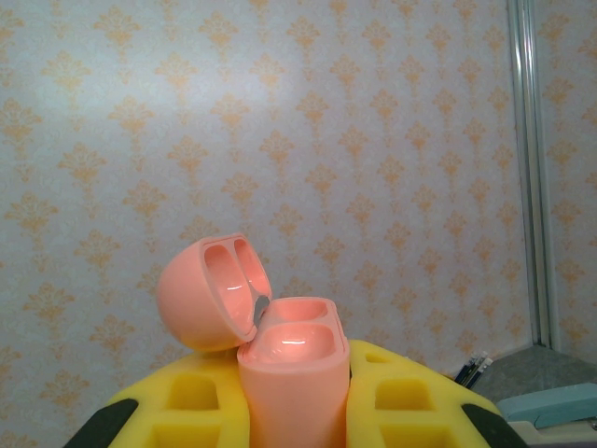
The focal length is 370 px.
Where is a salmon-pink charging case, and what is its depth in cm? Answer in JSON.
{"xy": [210, 287], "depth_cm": 6.3}
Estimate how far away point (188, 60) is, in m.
0.552
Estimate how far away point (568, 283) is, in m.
0.761
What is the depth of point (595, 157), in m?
0.684
